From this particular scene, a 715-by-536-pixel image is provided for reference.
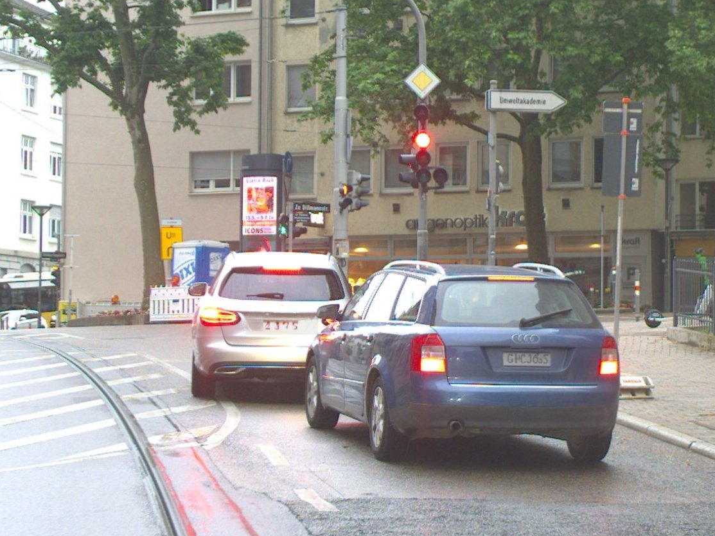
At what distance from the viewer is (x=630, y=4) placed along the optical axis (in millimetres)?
56853

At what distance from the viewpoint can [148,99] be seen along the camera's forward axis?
208ft

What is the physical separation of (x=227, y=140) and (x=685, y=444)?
5722 centimetres

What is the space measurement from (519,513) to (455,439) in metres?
2.59

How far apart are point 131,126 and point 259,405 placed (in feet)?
183

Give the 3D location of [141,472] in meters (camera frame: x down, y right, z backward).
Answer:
(1.33, -1.42, -14.42)

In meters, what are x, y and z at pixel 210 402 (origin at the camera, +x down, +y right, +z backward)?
(1.29, -1.42, -21.26)

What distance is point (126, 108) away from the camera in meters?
76.3

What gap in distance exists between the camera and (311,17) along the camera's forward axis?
241 feet

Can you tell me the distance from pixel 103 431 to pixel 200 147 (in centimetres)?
5733

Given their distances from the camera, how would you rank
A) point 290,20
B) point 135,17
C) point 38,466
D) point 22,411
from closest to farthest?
point 38,466, point 22,411, point 135,17, point 290,20

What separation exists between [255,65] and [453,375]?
196 ft

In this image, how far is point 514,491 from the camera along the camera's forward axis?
14607 millimetres

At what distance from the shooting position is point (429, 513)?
13.0 metres

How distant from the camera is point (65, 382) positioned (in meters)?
23.7

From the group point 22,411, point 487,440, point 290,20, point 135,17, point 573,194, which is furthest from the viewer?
point 290,20

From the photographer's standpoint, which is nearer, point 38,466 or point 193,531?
point 193,531

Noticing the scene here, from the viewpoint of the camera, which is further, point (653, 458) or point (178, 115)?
point (178, 115)

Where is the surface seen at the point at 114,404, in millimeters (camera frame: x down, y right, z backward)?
(1278, -2297, -20752)

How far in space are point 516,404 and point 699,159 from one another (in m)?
53.0

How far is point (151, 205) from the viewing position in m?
75.7

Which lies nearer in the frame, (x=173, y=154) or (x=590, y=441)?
(x=590, y=441)

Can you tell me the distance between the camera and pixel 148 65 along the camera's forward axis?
6361cm
